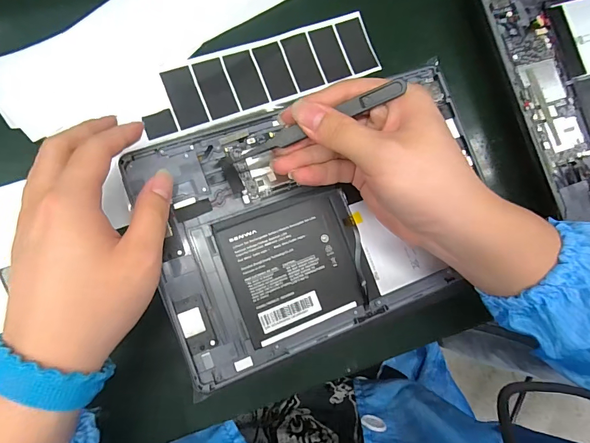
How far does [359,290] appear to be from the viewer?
26.4 cm

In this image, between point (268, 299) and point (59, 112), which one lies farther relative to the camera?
point (59, 112)

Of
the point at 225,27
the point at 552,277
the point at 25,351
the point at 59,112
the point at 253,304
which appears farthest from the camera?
the point at 225,27

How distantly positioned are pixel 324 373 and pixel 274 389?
4.3 cm

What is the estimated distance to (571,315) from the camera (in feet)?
0.693

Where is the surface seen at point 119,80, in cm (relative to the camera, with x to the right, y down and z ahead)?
(-14.3, -11.5, 29.6)

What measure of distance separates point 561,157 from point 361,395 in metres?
0.288

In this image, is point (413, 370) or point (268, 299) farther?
point (413, 370)

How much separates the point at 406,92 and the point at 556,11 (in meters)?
0.256

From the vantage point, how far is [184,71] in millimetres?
304

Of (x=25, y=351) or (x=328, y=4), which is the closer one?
(x=25, y=351)

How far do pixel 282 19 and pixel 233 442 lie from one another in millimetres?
350

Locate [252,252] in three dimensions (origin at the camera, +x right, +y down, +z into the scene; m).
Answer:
(-0.030, 0.022, 0.255)

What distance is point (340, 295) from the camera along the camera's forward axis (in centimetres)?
26.2

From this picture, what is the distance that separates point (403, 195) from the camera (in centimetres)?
19.5

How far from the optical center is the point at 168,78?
0.990ft

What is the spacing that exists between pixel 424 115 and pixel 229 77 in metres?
0.179

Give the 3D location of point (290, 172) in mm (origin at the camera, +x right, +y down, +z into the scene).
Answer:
(-3, -31, 229)

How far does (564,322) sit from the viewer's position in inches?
8.31

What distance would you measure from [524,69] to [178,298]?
356 mm

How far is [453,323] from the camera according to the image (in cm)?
31.6

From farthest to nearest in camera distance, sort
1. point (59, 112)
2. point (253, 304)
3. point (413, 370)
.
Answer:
point (413, 370)
point (59, 112)
point (253, 304)

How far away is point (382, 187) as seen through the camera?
0.645 feet
